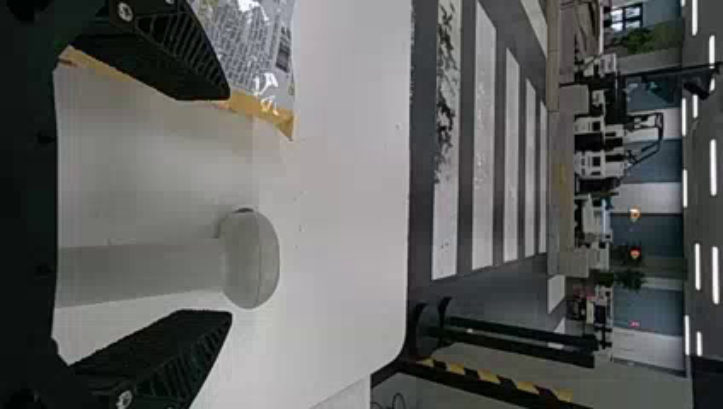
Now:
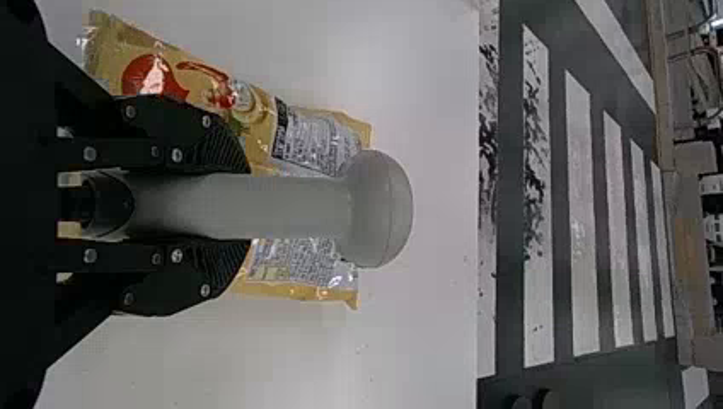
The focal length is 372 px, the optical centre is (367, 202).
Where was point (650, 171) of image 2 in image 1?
[539, 109]
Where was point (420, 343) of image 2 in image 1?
[356, 201]
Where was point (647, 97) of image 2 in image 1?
[541, 40]
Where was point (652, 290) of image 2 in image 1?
[533, 214]
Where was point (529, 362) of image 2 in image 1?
[436, 275]
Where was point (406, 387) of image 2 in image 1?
[343, 242]
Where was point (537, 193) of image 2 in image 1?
[448, 121]
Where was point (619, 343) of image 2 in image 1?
[507, 258]
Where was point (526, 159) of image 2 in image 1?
[438, 86]
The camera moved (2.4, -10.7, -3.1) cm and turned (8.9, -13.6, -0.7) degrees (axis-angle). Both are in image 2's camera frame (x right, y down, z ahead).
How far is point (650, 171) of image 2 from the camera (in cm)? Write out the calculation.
In image 1: (539, 109)
Lens distortion: small
Corrected for the turn = (539, 109) rotated by (-8.9, 13.6, 0.7) degrees = (656, 162)
Shift in y = 162 - 171 = -9 px, too small to triangulate
Estimated depth ≈ 478.8 cm
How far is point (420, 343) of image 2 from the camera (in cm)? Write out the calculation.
In image 1: (356, 201)
Lens distortion: small
Corrected for the turn = (356, 201) rotated by (-8.9, 13.6, 0.7) degrees = (446, 261)
Shift in y = 261 - 343 = -82 px
Pixels from centre = 261 - 202 = 59 px
Depth = (focal length · move down - pixels from centre · move ahead) / shift = (372 · (-10.7) - 59 · (-3.1)) / (-82) = (-3980.4 - (-182.9)) / (-82) = -3797.5 / (-82) = 46.3 cm
